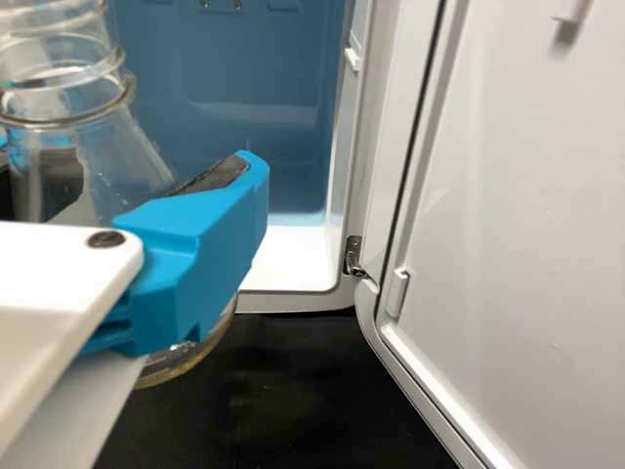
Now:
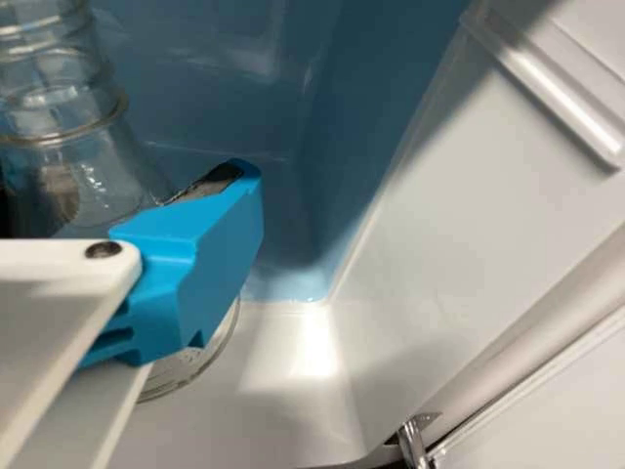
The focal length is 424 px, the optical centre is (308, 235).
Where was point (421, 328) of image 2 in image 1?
[341, 192]
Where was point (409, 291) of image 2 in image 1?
[338, 182]
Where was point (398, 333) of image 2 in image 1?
[338, 206]
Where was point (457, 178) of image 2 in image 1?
[341, 116]
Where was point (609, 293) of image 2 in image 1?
[356, 110]
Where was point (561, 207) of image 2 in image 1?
[351, 97]
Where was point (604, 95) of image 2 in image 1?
[350, 53]
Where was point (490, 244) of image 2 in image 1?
[346, 130]
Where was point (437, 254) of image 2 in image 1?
[341, 154]
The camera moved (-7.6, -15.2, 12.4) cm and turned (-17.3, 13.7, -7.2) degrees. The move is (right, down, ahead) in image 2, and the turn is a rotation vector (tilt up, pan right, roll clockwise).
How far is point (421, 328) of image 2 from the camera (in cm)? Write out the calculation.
Match in image 1: (341, 192)
Lens distortion: small
With the camera's turn undone = (341, 192) rotated by (17.3, -13.7, 7.2) degrees = (251, 51)
Shift in y = 51 − 328 = -277 px
Pixels from centre = 51 − 235 = -184 px
Depth = (focal length × move down − pixels from centre × move ahead) ÷ shift = (424 × (-15.2) − (-184) × 12.4) ÷ (-277) = (-6444.8 − (-2281.6)) ÷ (-277) = -4163.2 ÷ (-277) = 15.0 cm
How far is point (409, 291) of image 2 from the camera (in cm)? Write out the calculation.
Match in image 1: (338, 182)
Lens distortion: small
With the camera's turn undone = (338, 182) rotated by (17.3, -13.7, 7.2) degrees = (249, 39)
Shift in y = 39 − 291 = -252 px
Pixels from centre = 39 − 235 = -196 px
Depth = (focal length × move down − pixels from centre × move ahead) ÷ shift = (424 × (-15.2) − (-196) × 12.4) ÷ (-252) = (-6444.8 − (-2430.4)) ÷ (-252) = -4014.4 ÷ (-252) = 15.9 cm
